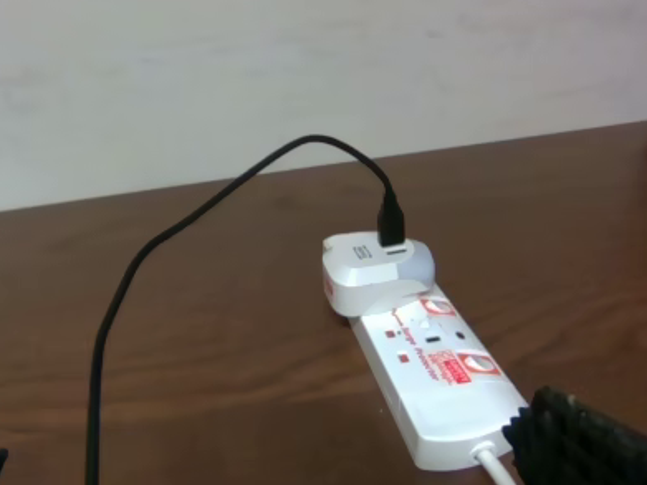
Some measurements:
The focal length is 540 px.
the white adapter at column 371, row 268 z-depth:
15in
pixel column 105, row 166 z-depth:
23in
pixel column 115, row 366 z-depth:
14in
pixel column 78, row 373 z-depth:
13in
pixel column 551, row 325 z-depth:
15in
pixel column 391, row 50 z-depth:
23in
